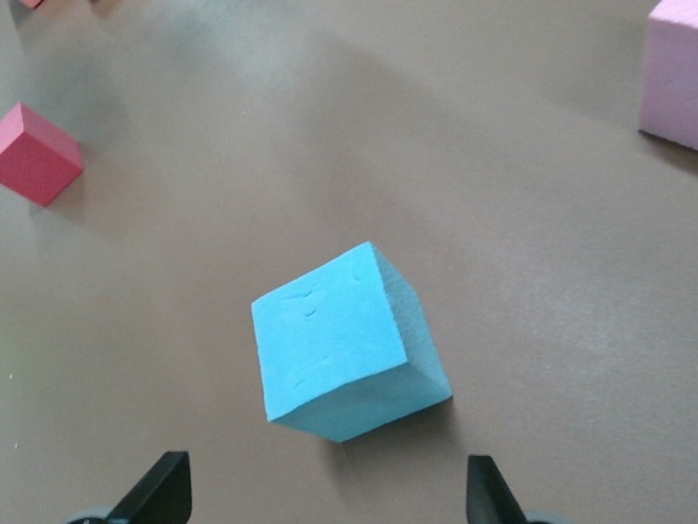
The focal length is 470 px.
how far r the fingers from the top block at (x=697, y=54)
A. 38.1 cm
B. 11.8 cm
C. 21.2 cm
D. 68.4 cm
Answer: C
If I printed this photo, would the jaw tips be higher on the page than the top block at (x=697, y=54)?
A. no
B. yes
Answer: A
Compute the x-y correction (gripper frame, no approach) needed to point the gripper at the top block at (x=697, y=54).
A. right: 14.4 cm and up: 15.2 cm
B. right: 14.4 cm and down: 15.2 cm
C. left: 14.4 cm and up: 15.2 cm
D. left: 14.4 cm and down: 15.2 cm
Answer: A
